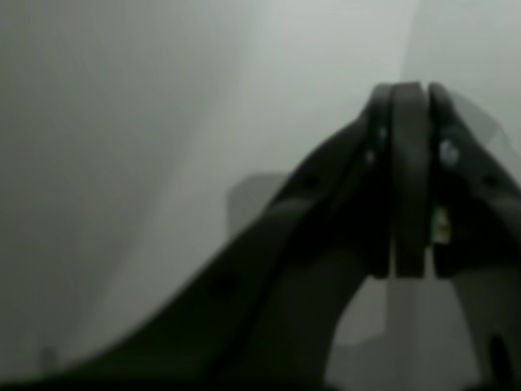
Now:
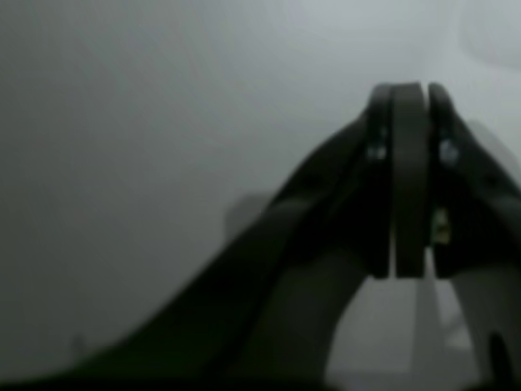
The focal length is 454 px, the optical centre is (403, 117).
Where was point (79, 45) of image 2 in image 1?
out of view
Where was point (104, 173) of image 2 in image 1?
out of view
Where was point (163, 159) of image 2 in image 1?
out of view
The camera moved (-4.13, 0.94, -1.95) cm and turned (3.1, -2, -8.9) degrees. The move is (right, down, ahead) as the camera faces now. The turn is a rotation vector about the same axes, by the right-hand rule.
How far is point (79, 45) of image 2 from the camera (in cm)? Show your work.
Match in image 1: out of view, so can't triangulate
Estimated depth ≈ 16.7 cm
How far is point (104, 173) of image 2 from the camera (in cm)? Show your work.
Match in image 1: out of view, so can't triangulate
Estimated depth ≈ 16.9 cm
